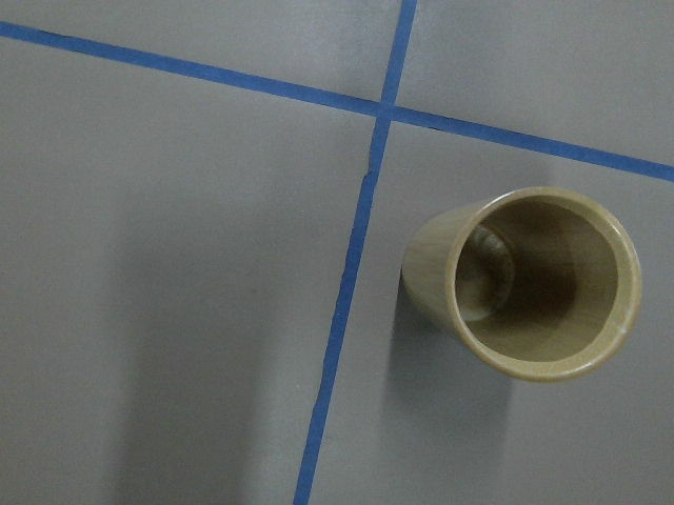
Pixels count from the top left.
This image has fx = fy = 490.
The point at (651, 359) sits 0.336 m from the camera.
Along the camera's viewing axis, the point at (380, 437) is 0.333 m out.
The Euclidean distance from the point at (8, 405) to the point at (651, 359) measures 0.440 m.
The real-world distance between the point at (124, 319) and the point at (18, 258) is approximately 0.082 m.
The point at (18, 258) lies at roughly 0.327 m from the camera.
